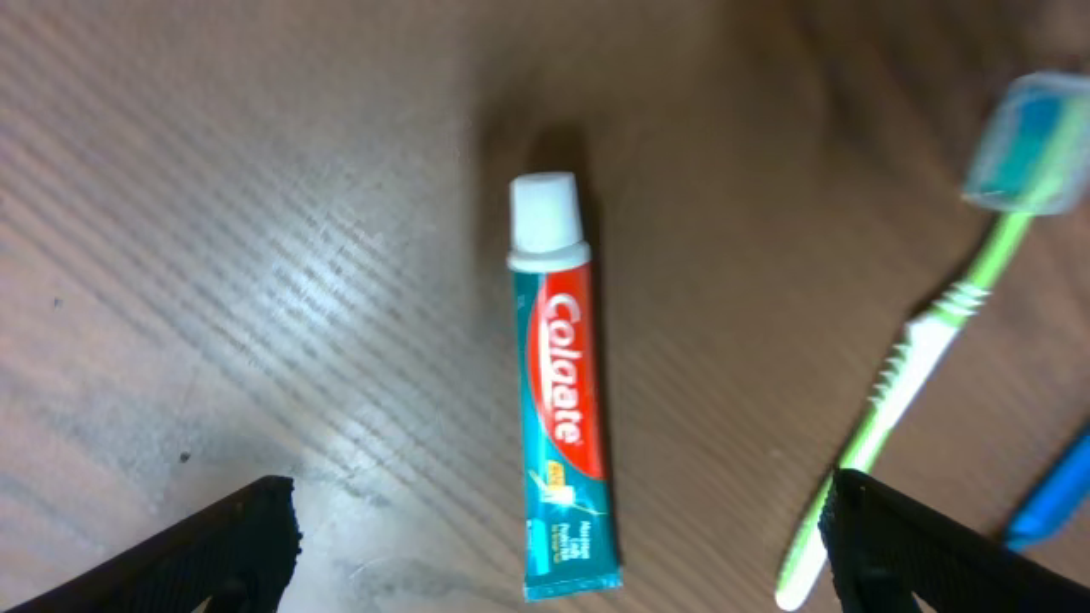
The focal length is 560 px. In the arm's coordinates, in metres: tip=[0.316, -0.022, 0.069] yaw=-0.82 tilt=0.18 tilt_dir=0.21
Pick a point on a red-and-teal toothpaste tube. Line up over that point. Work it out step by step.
Red-and-teal toothpaste tube: pixel (559, 424)
Spot straight below the gripper: (525, 365)
Offset right in the image ≈ 0.010 m
Offset up in the image ≈ -0.019 m
Image right, in the arm's axes = (cos(yaw), sin(yaw)) = (cos(-0.82), sin(-0.82)) = (0.682, -0.731)
Image up, in the arm's axes = (-sin(yaw), cos(yaw)) = (0.731, 0.682)
Move = offset right * image right + offset up * image up = 0.010 * (0.682, -0.731) + (-0.019) * (0.731, 0.682) = (-0.007, -0.020) m
Goal = tip + move = (0.316, -0.022) + (-0.007, -0.020) = (0.309, -0.042) m
Distance to move = sqrt((-0.007)^2 + (-0.020)^2) = 0.021 m
Already lined up (within 0.02 m)? 0.021 >= 0.02, so no
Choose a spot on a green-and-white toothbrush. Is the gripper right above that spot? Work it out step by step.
Green-and-white toothbrush: pixel (903, 383)
Spot straight below the gripper: (525, 365)
Offset right in the image ≈ 0.124 m
Offset up in the image ≈ -0.016 m
Image right, in the arm's axes = (cos(yaw), sin(yaw)) = (cos(-0.82), sin(-0.82)) = (0.682, -0.731)
Image up, in the arm's axes = (-sin(yaw), cos(yaw)) = (0.731, 0.682)
Move = offset right * image right + offset up * image up = 0.124 * (0.682, -0.731) + (-0.016) * (0.731, 0.682) = (0.073, -0.102) m
Goal = tip + move = (0.316, -0.022) + (0.073, -0.102) = (0.389, -0.124) m
Distance to move = sqrt(0.073^2 + (-0.102)^2) = 0.125 m
Lined up (within 0.02 m)? 0.125 >= 0.02, so no
